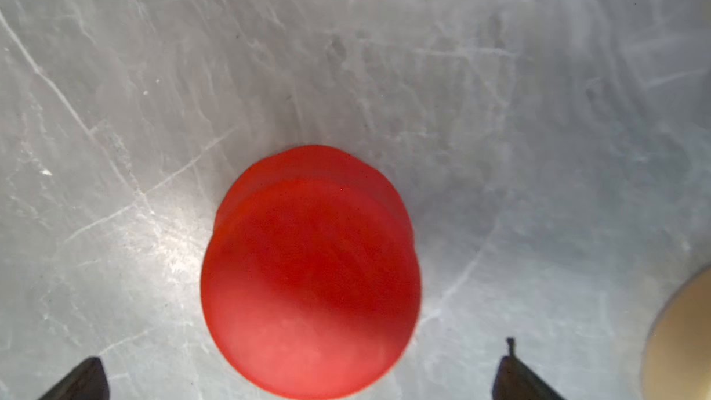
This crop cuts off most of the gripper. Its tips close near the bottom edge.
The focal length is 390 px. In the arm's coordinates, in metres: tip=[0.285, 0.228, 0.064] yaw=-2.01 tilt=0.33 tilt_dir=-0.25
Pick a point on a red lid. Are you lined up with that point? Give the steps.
Red lid: pixel (309, 274)
Going straight down, the gripper lands at: (306, 336)
Gap right in the image ≈ 0.000 m
Gap up in the image ≈ 0.017 m
Image right, in the arm's axes = (cos(yaw), sin(yaw)) = (cos(-2.01), sin(-2.01)) = (-0.425, -0.905)
Image up, in the arm's axes = (-sin(yaw), cos(yaw)) = (0.905, -0.425)
Move = gap right × image right + gap up × image up = 0.000 × (-0.425, -0.905) + 0.017 × (0.905, -0.425) = (0.015, -0.007) m
Goal = tip + move = (0.285, 0.228) + (0.015, -0.007) = (0.300, 0.221) m
Length of the move = √(0.015² + (-0.007)²) = 0.017 m
Lined up (within 0.02 m)? 0.017 < 0.02, so yes
